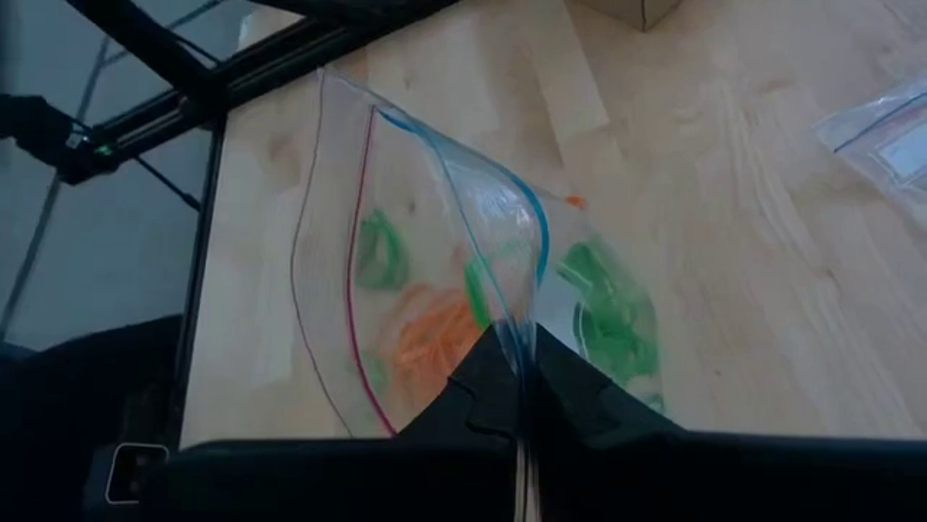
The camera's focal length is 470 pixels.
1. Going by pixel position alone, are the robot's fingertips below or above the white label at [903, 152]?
below
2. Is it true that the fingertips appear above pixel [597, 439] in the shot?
yes
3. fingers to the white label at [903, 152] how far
31.2 cm
